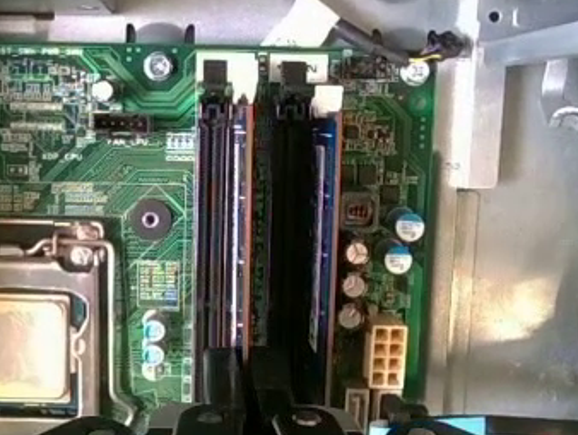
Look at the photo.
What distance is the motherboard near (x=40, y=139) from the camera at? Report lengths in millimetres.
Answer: 183 mm.
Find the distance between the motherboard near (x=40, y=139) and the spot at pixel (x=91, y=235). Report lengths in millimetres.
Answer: 31 mm.
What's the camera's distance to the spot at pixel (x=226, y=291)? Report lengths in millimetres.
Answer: 183 mm.
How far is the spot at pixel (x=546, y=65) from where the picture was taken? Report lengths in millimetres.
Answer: 206 mm.
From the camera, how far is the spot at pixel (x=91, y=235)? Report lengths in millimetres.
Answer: 188 mm.
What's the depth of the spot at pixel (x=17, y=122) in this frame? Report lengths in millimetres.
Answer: 182 mm.
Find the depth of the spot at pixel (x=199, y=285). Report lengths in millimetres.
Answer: 185 mm.
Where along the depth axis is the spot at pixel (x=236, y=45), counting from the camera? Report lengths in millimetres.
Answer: 190 mm.
